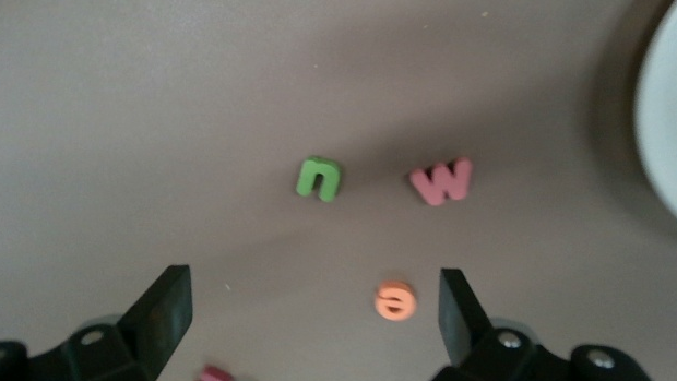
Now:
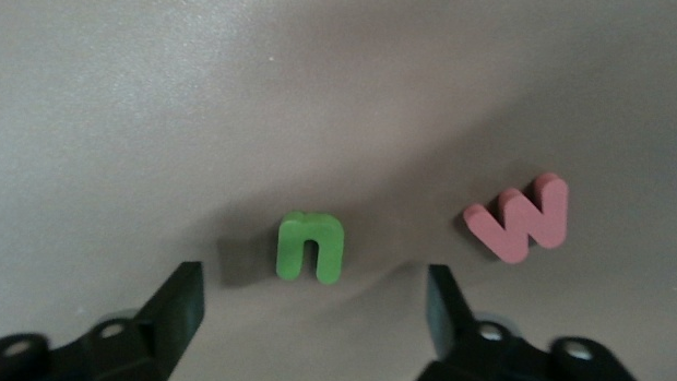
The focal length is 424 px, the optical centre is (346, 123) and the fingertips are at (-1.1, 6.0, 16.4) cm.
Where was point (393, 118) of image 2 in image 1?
[380, 110]
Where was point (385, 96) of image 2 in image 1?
[378, 97]
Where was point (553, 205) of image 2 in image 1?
[462, 175]
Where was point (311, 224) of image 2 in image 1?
[322, 164]
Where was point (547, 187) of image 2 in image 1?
[461, 164]
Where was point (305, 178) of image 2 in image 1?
[322, 137]
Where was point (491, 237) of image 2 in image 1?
[424, 188]
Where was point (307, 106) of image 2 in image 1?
[331, 96]
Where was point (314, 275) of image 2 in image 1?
[318, 195]
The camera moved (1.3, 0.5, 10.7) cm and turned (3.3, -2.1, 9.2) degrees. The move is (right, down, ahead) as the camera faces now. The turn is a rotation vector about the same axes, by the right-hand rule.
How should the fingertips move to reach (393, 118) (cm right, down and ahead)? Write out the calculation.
In image 1: (380, 110)
Lens distortion: small, but the shift is too small to rely on once the turn is undone
Estimated depth ≈ 14.7 cm
Right of the camera = (x - centre x) * depth / focal length = (393 - 346) * 14.7 / 424 = 1.6 cm
Down from the camera = (y - centre y) * depth / focal length = (118 - 123) * 14.7 / 424 = -0.2 cm
From the fingertips = (right, down, depth) - fingertips = (1.6, -0.2, 14.7) - (-1.1, 6.0, 16.4) = (2.7, -6.2, -1.7) cm
Between the fingers? no
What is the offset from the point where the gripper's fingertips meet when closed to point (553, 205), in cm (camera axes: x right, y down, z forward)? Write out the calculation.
In image 1: (462, 175)
Lens distortion: small
Corrected for the turn = (462, 175) rotated by (-3.3, 2.1, -9.2) degrees = (489, 180)
Parallax in x = 489 - 553 = -64 px
Pixels from centre = 489 - 346 = 143 px
Depth = (focal length * move right - pixels from centre * move ahead) / parallax = (424 * 1.3 - 143 * 10.7) / (-64) = (551.2 - 1530.1) / (-64) = -978.9 / (-64) = 15.3 cm
Right of the camera = (x - centre x) * depth / focal length = (553 - 346) * 15.3 / 424 = 7.5 cm
Down from the camera = (y - centre y) * depth / focal length = (205 - 123) * 15.3 / 424 = 3.0 cm
From the fingertips = (right, down, depth) - fingertips = (7.5, 3.0, 15.3) - (-1.1, 6.0, 16.4) = (8.6, -3.0, -1.1) cm
Between the fingers? no
